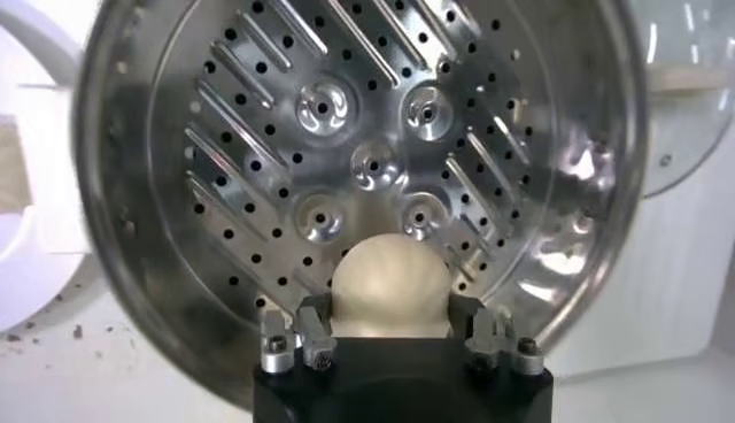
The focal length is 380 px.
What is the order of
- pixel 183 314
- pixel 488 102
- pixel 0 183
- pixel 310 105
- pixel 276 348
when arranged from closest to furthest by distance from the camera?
pixel 276 348 → pixel 183 314 → pixel 310 105 → pixel 488 102 → pixel 0 183

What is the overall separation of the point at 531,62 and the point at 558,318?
0.560 ft

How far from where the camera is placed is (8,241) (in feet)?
1.124

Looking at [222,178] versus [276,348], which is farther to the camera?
[222,178]

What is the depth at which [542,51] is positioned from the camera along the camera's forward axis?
25.1 cm

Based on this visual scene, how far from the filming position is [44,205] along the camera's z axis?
177mm

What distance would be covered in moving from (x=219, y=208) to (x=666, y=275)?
600 millimetres

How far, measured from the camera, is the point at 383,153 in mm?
252

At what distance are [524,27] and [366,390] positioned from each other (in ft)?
0.791

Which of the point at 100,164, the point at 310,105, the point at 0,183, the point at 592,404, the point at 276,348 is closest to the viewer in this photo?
the point at 276,348

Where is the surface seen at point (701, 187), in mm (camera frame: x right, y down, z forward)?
(443, -34, 502)

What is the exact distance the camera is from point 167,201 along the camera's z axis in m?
0.217

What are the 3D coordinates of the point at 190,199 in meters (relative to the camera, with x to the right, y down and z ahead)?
(-0.111, -0.008, 0.229)

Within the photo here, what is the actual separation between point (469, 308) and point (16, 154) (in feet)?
1.295

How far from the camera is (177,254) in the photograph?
22.2 centimetres

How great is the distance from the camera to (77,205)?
0.176 m

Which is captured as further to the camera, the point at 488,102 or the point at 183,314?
the point at 488,102

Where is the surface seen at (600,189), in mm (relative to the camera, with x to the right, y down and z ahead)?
(149, -16, 244)

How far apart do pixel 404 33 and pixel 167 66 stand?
14.0cm

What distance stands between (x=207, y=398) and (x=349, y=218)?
0.321 metres

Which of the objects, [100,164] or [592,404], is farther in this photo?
[592,404]

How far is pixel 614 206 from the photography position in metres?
0.232

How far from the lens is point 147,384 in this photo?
0.411 metres
